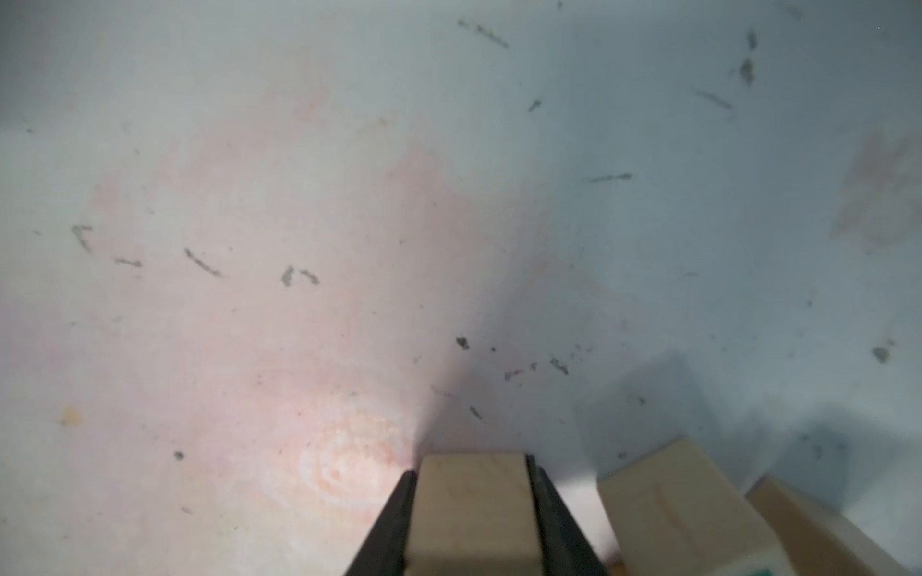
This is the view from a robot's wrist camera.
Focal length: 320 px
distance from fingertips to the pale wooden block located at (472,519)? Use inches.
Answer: 0.8 in
